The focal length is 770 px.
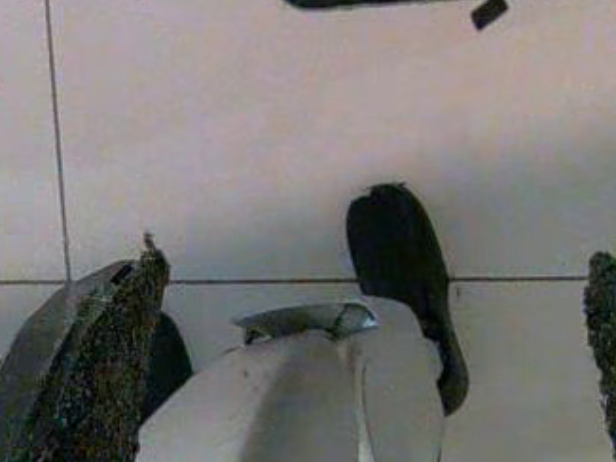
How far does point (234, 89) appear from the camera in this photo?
66.4 cm

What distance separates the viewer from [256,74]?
25.96 inches

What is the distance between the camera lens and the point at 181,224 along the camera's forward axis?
0.685m

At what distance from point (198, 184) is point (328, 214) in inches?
4.72

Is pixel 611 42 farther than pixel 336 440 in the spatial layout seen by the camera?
Yes

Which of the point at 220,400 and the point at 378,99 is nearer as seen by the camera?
the point at 220,400

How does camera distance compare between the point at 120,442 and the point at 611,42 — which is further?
the point at 611,42

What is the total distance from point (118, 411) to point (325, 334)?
0.252 m

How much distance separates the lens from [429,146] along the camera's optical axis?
2.095ft

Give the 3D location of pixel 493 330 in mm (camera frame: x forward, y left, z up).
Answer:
(652, -157, -83)

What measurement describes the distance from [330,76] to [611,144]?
235 millimetres

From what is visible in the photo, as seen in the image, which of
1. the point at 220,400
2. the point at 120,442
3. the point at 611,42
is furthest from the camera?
the point at 611,42

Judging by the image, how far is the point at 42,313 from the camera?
91 millimetres

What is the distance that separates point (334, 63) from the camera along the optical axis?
0.646m

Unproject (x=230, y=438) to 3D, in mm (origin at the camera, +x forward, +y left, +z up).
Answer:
(205, 21, -54)

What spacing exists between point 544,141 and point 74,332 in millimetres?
584

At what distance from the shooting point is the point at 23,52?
0.701 meters

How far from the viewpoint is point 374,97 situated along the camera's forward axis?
0.643m

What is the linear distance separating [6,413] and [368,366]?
11.14 inches

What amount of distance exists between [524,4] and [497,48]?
40mm

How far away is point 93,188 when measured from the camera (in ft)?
2.306

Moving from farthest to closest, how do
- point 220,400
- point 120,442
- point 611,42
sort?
point 611,42 → point 220,400 → point 120,442

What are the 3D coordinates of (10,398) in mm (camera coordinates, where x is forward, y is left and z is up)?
(77, 30, -17)
